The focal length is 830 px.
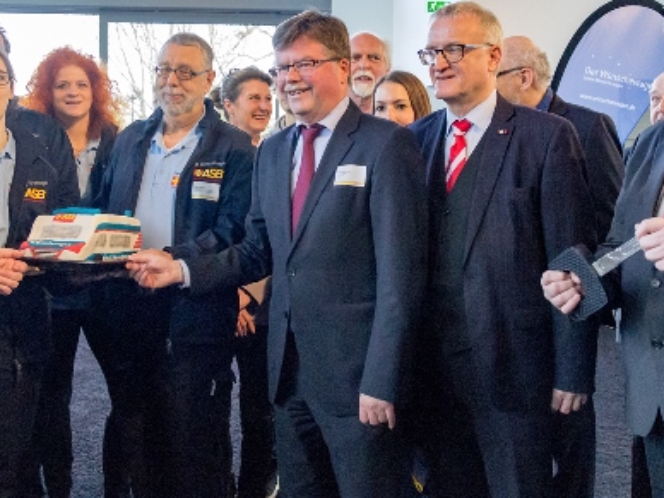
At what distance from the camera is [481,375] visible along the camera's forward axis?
2262 millimetres

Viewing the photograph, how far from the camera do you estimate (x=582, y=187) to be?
7.62 ft

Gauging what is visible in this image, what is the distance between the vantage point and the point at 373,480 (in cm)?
227

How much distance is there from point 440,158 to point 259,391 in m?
1.43

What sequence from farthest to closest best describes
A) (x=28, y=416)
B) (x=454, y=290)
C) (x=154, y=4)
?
(x=154, y=4), (x=28, y=416), (x=454, y=290)

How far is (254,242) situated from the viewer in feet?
9.06

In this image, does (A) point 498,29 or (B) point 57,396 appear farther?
(B) point 57,396

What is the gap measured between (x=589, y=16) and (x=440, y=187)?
5.48m

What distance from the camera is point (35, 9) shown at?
9.39 metres

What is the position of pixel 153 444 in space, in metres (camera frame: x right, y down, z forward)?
(-0.66, 0.71, 3.03)

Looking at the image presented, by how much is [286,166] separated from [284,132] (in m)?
0.15

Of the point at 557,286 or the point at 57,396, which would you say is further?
the point at 57,396

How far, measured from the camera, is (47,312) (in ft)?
9.18

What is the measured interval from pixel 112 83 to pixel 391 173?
1949mm

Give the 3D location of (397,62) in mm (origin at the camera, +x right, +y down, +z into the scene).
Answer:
(756, -2147, 9458)

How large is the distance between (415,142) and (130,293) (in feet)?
4.04

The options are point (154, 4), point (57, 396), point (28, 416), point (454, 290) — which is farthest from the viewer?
point (154, 4)

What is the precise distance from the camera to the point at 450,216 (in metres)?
2.34

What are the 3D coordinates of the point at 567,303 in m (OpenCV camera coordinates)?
(0.57, 0.13, 2.05)

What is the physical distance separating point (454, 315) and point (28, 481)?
2.01 meters

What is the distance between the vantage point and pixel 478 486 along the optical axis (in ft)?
8.07

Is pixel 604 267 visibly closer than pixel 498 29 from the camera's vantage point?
Yes

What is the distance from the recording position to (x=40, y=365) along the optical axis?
2768mm
